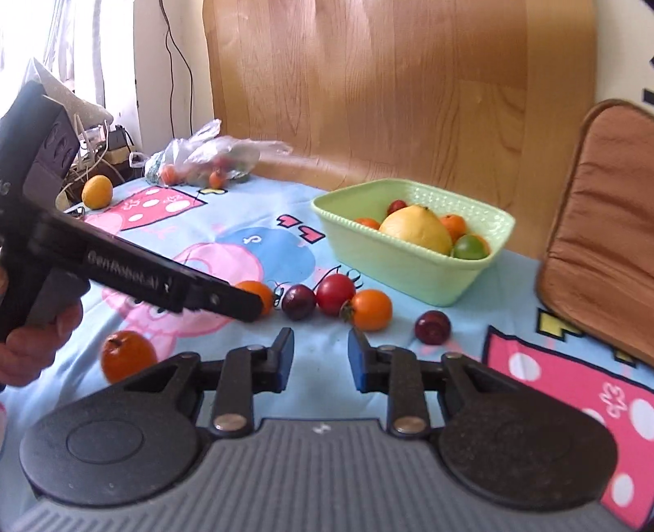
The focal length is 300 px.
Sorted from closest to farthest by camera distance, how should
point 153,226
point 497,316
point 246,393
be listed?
point 246,393
point 497,316
point 153,226

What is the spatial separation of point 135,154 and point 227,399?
69.8 centimetres

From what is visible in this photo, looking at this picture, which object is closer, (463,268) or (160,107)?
(463,268)

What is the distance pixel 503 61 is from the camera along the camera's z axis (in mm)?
252

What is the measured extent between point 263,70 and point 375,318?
541mm

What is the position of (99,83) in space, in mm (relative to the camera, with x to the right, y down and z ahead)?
(-817, -665, 766)

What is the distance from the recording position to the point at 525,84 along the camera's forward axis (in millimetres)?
253

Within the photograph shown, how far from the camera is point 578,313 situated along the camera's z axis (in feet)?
0.650

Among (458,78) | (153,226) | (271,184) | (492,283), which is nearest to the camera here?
(492,283)

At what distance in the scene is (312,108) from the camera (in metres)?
0.485

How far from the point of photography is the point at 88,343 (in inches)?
7.37

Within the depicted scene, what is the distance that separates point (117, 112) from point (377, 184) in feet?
2.962

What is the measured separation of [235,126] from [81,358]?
61.1 centimetres

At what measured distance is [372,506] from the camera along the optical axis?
3.6 centimetres

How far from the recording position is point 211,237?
0.335m

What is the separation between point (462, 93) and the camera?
31.5 centimetres

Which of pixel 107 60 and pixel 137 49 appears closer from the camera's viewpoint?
pixel 137 49

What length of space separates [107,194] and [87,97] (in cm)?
81.1

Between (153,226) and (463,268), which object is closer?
(463,268)

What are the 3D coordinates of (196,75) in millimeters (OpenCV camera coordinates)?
(-325, -497, 652)

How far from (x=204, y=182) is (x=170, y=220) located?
152 millimetres

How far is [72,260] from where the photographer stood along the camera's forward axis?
94mm

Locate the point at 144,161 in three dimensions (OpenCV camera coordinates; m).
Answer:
(-0.393, -0.227, 0.578)
